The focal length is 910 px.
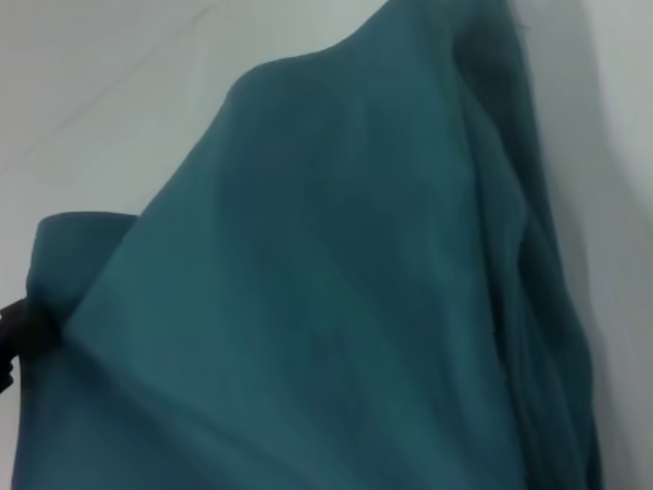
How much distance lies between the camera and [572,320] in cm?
24.2

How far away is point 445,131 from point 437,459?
94 millimetres

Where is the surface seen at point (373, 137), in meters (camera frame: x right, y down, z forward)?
(0.014, -0.033, 0.277)

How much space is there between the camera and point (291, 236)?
268mm

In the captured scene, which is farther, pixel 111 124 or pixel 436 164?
pixel 111 124

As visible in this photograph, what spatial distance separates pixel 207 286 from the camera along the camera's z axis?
0.274 metres

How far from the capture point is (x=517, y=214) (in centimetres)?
24.6

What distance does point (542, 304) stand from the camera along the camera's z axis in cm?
24.4

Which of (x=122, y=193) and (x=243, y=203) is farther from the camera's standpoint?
(x=122, y=193)

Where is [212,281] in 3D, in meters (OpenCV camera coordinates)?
(-0.034, 0.011, 0.273)

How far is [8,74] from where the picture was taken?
28.91 inches

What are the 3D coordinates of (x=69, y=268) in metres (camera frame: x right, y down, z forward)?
(-0.106, 0.010, 0.375)

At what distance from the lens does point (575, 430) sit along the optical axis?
228 mm

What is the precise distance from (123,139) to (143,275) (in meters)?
0.230

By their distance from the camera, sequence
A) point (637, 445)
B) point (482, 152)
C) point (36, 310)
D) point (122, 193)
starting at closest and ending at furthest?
point (637, 445) → point (482, 152) → point (36, 310) → point (122, 193)

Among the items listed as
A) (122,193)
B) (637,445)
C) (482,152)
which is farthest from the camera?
(122,193)

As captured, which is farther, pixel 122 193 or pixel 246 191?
pixel 122 193

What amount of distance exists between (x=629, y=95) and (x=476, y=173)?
2.09 inches

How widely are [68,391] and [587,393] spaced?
0.206 meters

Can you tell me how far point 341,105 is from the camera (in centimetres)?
28.9

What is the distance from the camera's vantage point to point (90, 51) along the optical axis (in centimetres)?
61.0

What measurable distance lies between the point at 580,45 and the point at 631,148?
0.045m

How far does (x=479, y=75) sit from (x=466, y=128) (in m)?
0.045
